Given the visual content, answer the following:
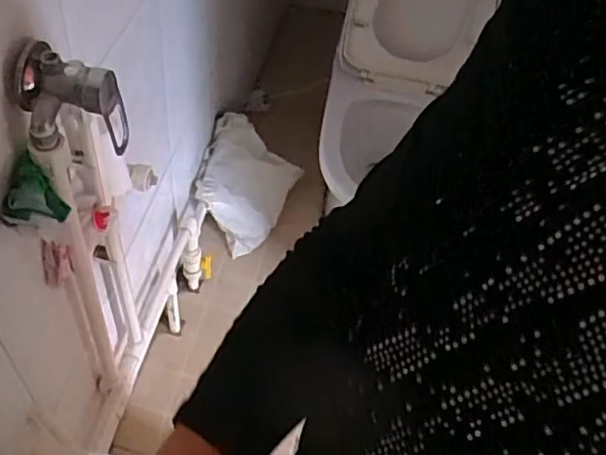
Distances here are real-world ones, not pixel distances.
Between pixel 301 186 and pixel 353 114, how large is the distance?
0.340 metres

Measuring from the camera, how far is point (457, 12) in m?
1.601

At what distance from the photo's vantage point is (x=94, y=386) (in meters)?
1.238

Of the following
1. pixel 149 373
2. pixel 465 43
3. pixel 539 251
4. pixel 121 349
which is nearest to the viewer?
pixel 539 251

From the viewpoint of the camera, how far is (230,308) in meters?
1.629

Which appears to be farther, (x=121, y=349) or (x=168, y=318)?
(x=168, y=318)

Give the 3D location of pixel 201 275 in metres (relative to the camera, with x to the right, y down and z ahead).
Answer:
(-0.266, 0.124, 1.625)

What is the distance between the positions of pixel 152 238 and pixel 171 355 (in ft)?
0.964

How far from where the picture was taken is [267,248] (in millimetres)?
1787

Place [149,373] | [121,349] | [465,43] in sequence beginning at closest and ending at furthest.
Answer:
[121,349]
[149,373]
[465,43]

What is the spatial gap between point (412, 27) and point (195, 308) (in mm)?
905

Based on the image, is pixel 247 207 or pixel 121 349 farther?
pixel 247 207

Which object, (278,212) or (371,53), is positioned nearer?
(371,53)

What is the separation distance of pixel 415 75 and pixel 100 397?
3.572ft

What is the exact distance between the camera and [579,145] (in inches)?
9.60

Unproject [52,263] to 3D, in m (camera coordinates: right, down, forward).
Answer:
(-0.339, 0.049, 0.821)

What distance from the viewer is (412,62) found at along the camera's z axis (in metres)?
1.625

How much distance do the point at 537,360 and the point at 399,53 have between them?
4.841 ft

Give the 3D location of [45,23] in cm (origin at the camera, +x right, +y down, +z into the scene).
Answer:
(-44.7, -35.4, 102.7)

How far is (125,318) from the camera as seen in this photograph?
3.913ft

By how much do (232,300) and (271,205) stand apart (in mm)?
303

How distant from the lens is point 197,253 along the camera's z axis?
1.559 meters

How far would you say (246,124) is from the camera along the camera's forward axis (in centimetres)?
181.5
